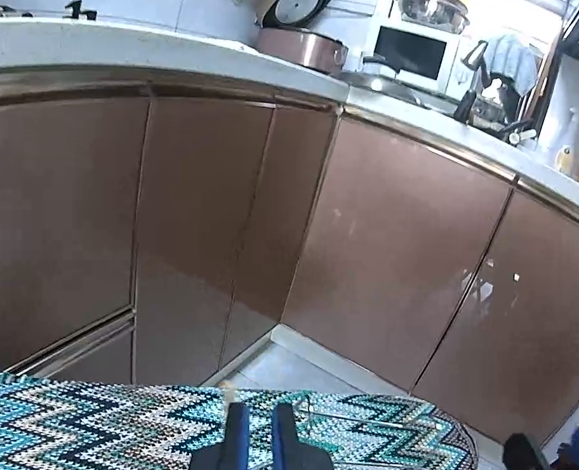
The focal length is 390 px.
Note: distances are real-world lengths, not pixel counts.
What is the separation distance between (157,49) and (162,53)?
1.1 centimetres

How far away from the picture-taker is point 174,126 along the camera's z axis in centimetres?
47.7

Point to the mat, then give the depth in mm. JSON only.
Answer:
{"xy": [11, 468], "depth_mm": 216}

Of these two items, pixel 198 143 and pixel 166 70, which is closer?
pixel 166 70

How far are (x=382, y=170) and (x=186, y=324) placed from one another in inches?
22.44

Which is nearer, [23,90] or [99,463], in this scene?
[99,463]

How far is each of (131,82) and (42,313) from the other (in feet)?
0.922

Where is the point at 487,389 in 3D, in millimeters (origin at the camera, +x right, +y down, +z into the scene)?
(542, 384, 887)

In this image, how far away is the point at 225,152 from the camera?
597 millimetres

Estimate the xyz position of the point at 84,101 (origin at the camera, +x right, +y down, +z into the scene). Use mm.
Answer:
(-200, -145, 341)

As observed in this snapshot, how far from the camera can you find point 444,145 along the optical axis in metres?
0.831

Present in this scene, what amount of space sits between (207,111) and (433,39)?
1092 millimetres

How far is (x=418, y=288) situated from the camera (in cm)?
93.5

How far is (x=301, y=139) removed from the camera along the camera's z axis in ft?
2.667

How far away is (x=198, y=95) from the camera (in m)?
0.490

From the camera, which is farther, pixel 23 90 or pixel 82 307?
pixel 82 307

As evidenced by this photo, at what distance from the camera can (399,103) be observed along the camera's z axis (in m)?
0.857

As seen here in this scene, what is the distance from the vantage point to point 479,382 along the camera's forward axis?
0.895 metres
